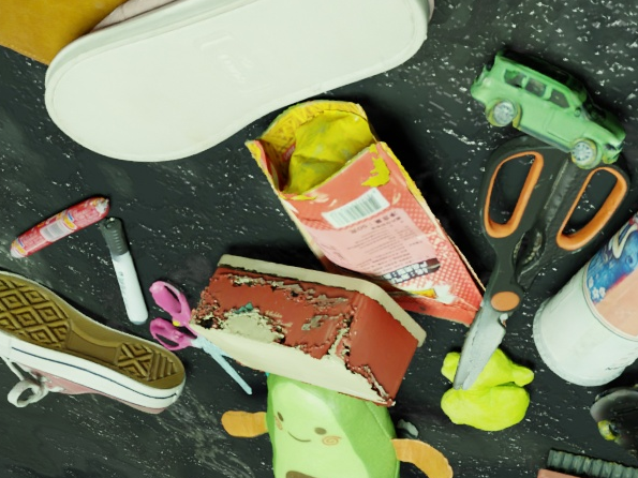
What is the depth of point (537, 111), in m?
0.531
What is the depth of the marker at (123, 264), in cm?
85.2
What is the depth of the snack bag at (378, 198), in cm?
67.7
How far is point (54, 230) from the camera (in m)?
0.818
